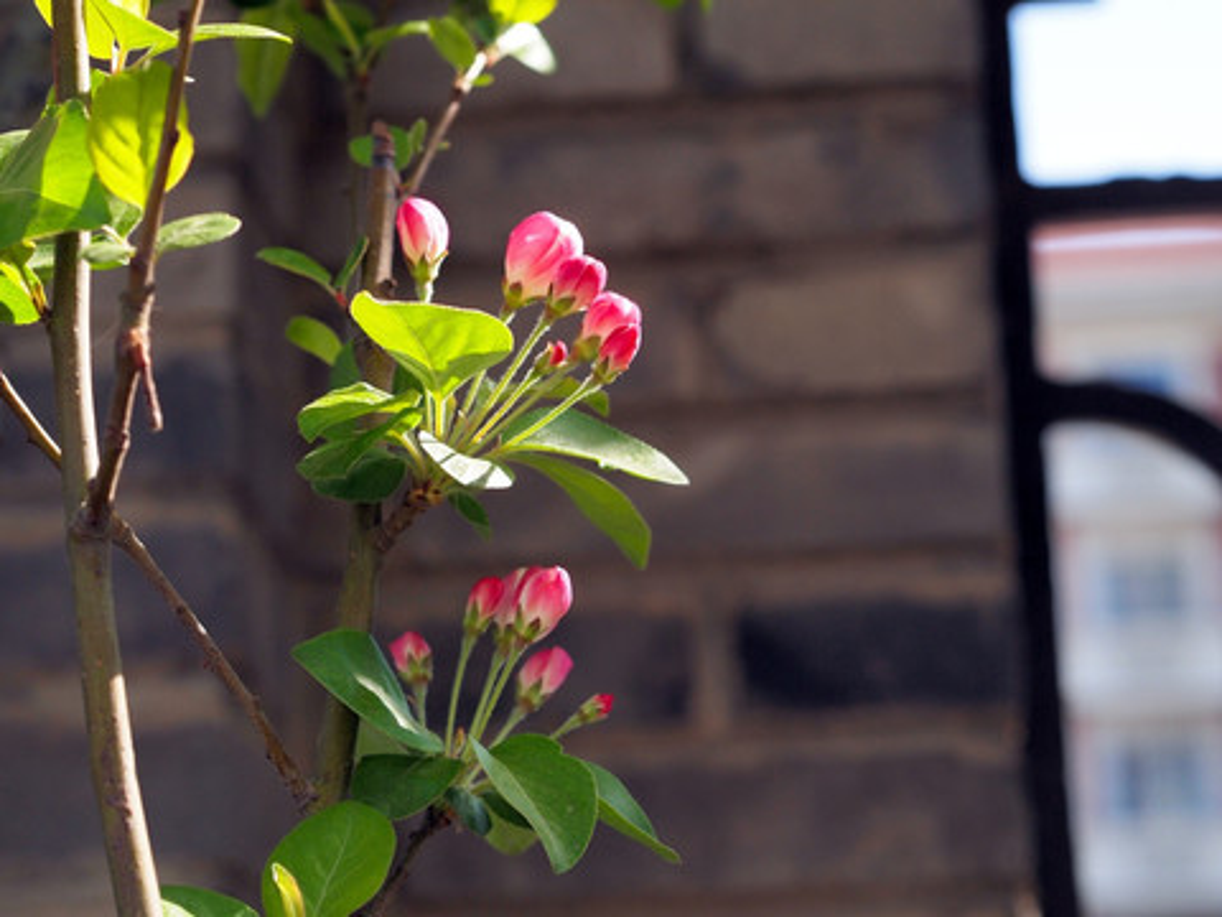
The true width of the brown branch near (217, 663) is 5 mm.
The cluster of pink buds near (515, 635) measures 55 mm across.
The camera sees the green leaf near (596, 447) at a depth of 770 mm.
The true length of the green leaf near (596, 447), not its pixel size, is 52 mm.
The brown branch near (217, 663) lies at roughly 715 mm from the camera.
